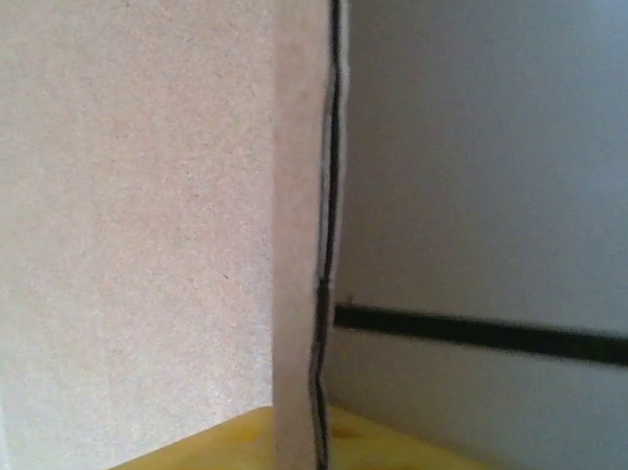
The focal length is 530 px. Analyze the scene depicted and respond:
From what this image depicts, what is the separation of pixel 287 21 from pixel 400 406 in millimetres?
61

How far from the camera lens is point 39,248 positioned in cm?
14.8

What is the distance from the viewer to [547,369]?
0.066 m

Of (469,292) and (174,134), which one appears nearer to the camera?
(469,292)

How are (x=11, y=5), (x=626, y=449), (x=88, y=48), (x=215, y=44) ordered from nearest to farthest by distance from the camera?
1. (x=626, y=449)
2. (x=215, y=44)
3. (x=88, y=48)
4. (x=11, y=5)

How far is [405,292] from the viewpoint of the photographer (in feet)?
0.254

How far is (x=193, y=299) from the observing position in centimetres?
10.3

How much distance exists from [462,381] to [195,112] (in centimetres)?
6.4

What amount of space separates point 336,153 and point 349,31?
0.017 meters

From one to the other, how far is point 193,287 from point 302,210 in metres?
0.034

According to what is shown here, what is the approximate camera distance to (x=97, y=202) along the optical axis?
0.122 m

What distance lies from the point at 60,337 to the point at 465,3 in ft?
0.447

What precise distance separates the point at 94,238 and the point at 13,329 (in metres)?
0.074

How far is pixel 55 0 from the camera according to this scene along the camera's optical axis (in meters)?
0.121

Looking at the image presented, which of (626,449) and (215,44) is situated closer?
(626,449)

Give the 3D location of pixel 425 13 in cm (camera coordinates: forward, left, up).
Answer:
(6.7, -1.4, 2.8)

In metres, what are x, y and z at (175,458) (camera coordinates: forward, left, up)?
(0.066, 0.018, -0.029)

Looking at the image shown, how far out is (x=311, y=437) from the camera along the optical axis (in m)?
0.074

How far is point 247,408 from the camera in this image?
0.320 ft

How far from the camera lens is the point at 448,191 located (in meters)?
0.069

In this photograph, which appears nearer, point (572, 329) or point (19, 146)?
point (572, 329)

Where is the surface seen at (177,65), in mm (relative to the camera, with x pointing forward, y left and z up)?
(96, 25, 31)

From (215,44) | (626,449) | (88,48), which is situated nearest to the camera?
(626,449)
